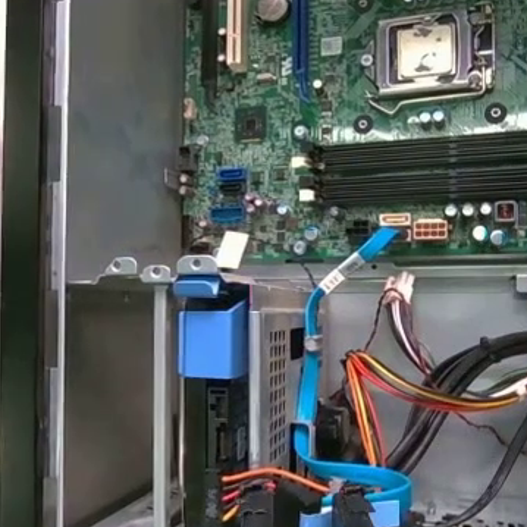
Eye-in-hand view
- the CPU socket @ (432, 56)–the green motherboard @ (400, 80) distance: 0.022 metres
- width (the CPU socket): 0.068 metres
